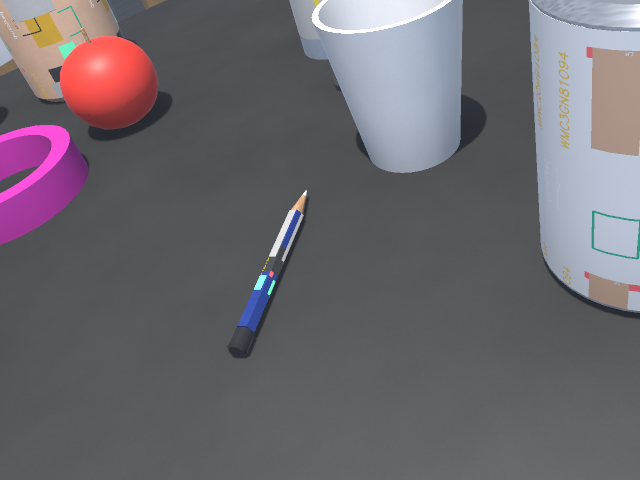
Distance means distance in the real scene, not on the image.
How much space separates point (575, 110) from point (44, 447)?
223 mm

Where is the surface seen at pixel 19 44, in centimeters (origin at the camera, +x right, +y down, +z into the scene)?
(-22.9, -14.9, 47.9)

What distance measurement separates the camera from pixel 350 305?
0.840ft

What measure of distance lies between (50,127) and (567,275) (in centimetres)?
34.1

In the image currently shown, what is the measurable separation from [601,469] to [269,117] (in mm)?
285

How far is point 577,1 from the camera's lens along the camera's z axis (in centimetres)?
16.3

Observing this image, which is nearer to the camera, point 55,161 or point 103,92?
point 55,161

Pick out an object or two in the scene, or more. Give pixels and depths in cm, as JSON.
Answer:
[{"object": "pencil", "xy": [266, 282], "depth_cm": 26.9}]

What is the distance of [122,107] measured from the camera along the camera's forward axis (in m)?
0.414

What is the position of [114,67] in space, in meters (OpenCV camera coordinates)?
(-0.132, -0.111, 0.404)

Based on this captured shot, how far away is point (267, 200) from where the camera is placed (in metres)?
0.329

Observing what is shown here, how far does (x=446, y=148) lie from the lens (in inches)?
12.21

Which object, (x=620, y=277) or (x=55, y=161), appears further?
(x=55, y=161)

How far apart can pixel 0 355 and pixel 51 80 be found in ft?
0.919

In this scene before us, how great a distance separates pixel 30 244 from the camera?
0.358 meters

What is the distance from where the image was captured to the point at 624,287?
208mm

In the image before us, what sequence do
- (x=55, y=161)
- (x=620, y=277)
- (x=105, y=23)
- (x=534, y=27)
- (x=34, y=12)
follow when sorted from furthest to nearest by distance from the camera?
1. (x=105, y=23)
2. (x=34, y=12)
3. (x=55, y=161)
4. (x=620, y=277)
5. (x=534, y=27)

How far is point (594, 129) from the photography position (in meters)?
0.178
